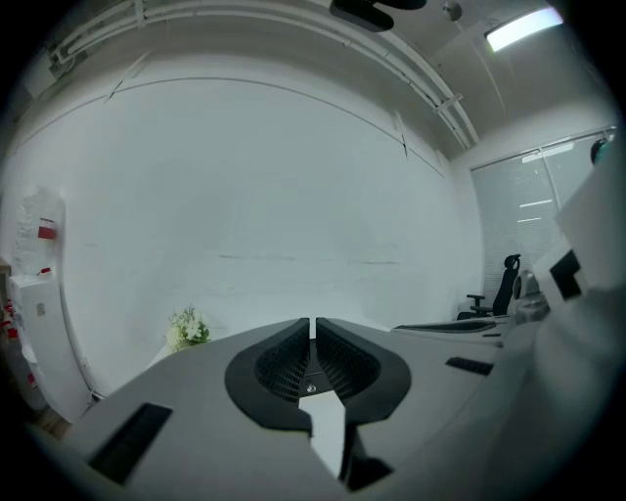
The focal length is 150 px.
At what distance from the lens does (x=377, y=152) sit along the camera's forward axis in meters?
0.84

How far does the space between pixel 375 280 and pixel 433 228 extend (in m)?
0.83

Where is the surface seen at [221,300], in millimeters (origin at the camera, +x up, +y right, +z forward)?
(-198, -348, 501)

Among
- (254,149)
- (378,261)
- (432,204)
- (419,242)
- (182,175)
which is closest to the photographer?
(182,175)

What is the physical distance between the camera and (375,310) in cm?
76.5

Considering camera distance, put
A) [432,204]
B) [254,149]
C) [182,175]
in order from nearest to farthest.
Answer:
[182,175] < [254,149] < [432,204]

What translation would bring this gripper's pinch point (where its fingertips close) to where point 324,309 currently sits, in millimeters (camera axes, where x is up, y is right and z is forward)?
(-225, 49, 543)

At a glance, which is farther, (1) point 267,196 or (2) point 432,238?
(2) point 432,238

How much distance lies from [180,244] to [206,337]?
0.35m

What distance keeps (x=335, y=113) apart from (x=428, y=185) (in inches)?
40.35

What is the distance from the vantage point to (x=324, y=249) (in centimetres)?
66.3

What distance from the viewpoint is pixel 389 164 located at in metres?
0.88

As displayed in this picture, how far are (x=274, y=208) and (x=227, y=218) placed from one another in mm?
191

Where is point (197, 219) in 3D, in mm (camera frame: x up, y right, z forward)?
(115, -439, 477)

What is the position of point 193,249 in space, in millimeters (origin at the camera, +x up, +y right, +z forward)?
(3, -447, 470)

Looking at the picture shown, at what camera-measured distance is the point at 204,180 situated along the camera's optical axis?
0.49 metres

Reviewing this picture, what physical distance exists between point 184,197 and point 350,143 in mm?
903

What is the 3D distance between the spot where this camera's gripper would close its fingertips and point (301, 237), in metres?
0.53

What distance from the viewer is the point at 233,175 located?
529mm

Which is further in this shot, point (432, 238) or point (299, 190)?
point (432, 238)

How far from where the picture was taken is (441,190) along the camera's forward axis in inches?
46.94

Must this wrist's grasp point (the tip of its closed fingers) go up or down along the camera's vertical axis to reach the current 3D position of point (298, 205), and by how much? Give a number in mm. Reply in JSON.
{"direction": "up", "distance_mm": 245}

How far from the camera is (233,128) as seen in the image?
1.714 feet

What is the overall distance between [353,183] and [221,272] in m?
0.76

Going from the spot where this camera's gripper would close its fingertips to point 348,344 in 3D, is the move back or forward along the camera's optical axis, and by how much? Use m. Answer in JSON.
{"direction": "back", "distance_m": 0.039}

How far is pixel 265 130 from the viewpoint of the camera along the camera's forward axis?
0.58 meters

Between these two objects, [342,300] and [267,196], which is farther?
[342,300]
